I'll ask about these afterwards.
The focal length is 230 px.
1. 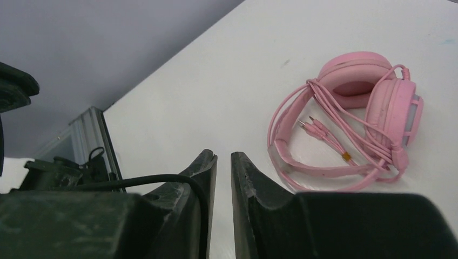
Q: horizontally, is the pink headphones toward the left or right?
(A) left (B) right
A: B
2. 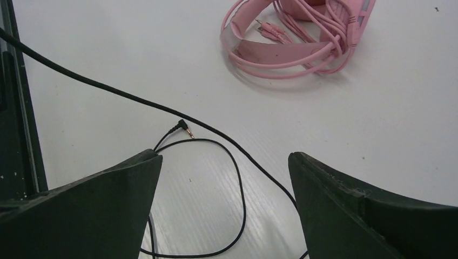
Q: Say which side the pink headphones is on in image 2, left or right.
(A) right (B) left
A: A
